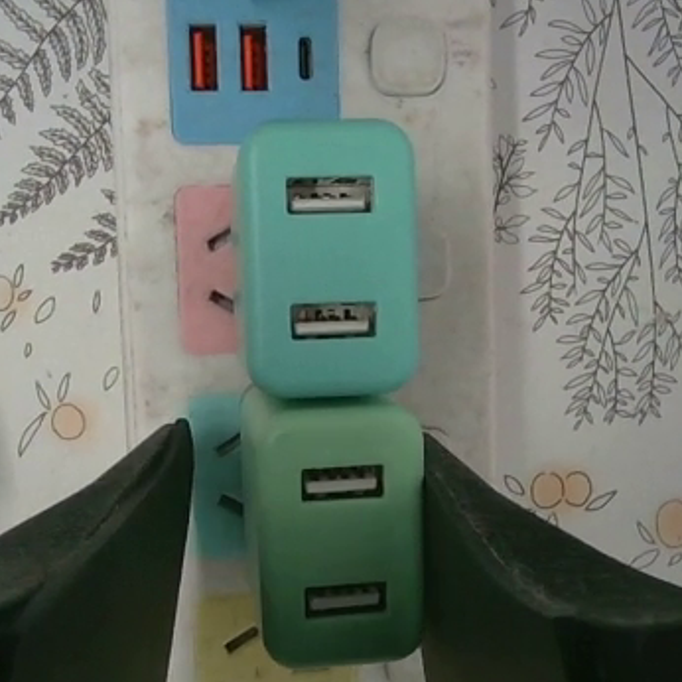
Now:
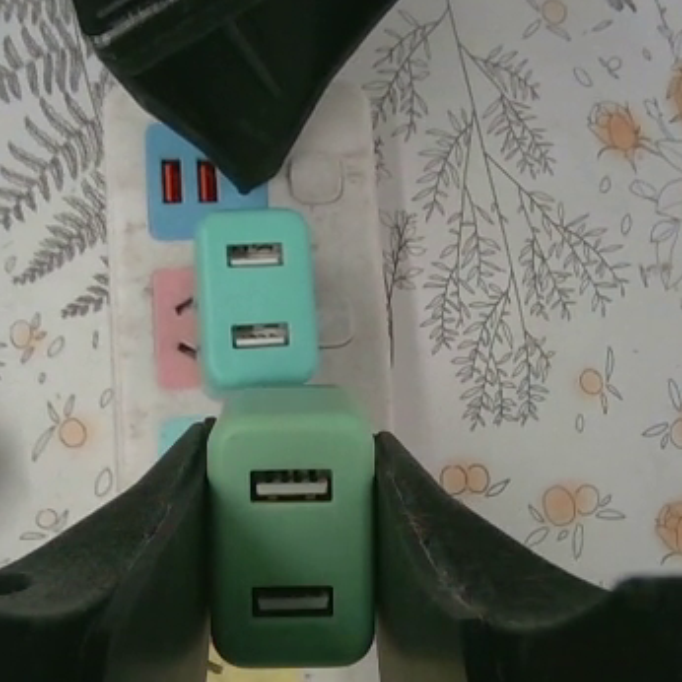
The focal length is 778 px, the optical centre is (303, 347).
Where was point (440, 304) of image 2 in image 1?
[549, 264]
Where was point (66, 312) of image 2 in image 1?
[57, 264]
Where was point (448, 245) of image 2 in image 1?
[565, 185]
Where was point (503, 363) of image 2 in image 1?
[623, 344]
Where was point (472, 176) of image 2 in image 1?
[605, 89]
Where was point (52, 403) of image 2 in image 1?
[41, 383]
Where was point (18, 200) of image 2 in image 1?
out of view
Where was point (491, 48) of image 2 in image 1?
out of view
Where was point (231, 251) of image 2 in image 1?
moved
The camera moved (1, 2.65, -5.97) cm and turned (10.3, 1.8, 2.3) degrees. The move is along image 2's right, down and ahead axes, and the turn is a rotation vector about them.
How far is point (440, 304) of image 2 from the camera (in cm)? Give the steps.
Same point in image 1: (549, 264)
Lens distortion: small
Corrected for the turn = (549, 264) rotated by (-10.3, -1.8, -2.3) degrees = (521, 395)
Shift in y = 395 − 304 = 91 px
Pixels from centre = 395 − 347 = 48 px
Depth = (focal length × move down − pixels from centre × move ahead) / shift = (778 × 2.65 − 48 × (-5.97)) / 91 = (2061.7 − (-286.56)) / 91 = 2348.26 / 91 = 25.8 cm
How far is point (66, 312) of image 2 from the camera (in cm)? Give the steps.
Same point in image 1: (57, 264)
Lens distortion: small
Corrected for the turn = (57, 264) rotated by (-10.3, -1.8, -2.3) degrees = (30, 415)
Shift in y = 415 − 312 = 103 px
Pixels from centre = 415 − 347 = 68 px
Depth = (focal length × move down − pixels from centre × move ahead) / shift = (778 × 2.65 − 68 × (-5.97)) / 103 = (2061.7 − (-405.96)) / 103 = 2467.66 / 103 = 24.0 cm
